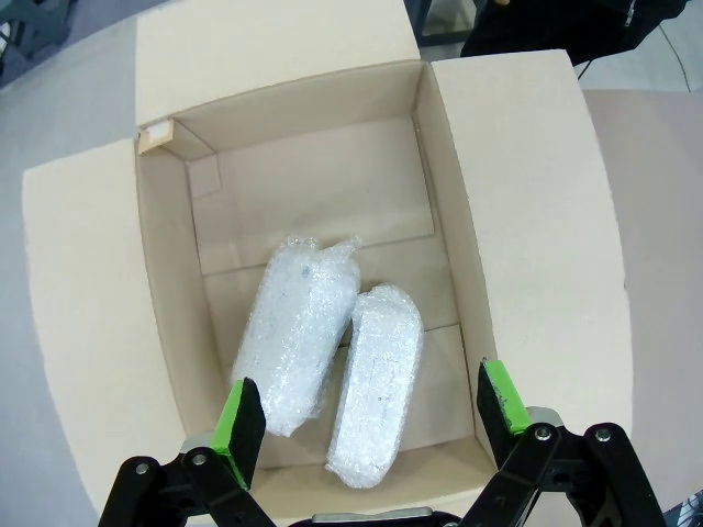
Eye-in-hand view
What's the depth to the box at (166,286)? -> approximately 31.4 cm
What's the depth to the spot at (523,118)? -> approximately 26.6 cm
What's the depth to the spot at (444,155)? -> approximately 30.5 cm
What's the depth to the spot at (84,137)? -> approximately 133.5 cm
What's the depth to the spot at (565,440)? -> approximately 9.0 cm
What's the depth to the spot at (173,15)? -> approximately 28.3 cm
